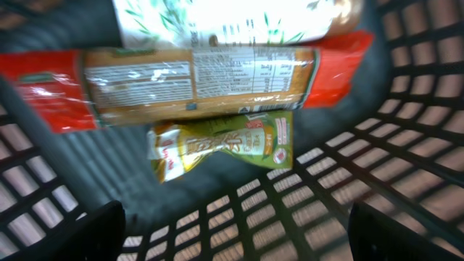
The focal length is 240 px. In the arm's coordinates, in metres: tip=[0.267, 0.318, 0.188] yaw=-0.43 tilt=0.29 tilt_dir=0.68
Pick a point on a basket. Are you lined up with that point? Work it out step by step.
Basket: at (406, 180)
Spot straight below the gripper: (215, 147)
Error right in the image ~ 0.149 m
Error up in the image ~ -0.022 m
Image right, in the arm's axes = (cos(yaw), sin(yaw)) = (cos(-0.43), sin(-0.43)) = (0.909, -0.417)
Image up, in the arm's axes = (-sin(yaw), cos(yaw)) = (0.417, 0.909)
Move = error right * image right + error up * image up = 0.149 * (0.909, -0.417) + (-0.022) * (0.417, 0.909) = (0.126, -0.082) m
Goal = tip + move = (0.267, 0.318) + (0.126, -0.082) = (0.393, 0.236) m
Length of the move = sqrt(0.126**2 + (-0.082)**2) = 0.150 m
Lined up (within 0.02 m)? 0.150 >= 0.02, so no
